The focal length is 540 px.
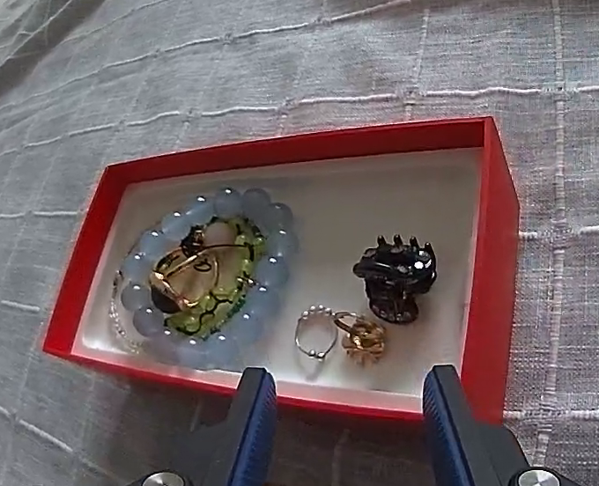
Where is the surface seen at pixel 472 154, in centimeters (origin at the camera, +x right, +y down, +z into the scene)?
(5.5, -2.9, 16.7)

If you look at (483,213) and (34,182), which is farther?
(34,182)

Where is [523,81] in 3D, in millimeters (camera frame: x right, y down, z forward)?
(101, -74, 224)

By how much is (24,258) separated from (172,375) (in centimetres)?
23.0

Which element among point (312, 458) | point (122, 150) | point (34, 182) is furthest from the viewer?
point (34, 182)

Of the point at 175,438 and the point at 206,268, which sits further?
the point at 175,438

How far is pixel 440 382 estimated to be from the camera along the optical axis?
0.113 metres

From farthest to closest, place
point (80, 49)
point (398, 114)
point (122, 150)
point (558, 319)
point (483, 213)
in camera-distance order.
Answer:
1. point (80, 49)
2. point (122, 150)
3. point (398, 114)
4. point (558, 319)
5. point (483, 213)

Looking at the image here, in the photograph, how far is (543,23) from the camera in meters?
0.233

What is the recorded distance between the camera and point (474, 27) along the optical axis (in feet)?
0.830

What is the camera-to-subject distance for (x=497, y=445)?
90mm

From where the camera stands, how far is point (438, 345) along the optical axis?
0.502 feet

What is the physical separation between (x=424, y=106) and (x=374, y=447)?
0.502ft

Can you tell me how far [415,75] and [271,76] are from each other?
9.4cm

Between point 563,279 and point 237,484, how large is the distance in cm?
14.7

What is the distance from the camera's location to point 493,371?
157 mm

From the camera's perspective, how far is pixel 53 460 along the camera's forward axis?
0.851 ft

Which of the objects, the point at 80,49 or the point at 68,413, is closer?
the point at 68,413

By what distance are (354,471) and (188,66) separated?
28.6 cm

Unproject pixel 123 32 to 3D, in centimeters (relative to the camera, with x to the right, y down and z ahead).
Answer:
(-15.9, -18.6, 44.2)

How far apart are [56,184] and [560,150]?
33.7cm

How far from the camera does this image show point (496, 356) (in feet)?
0.525

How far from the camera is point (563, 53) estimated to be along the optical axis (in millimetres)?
222
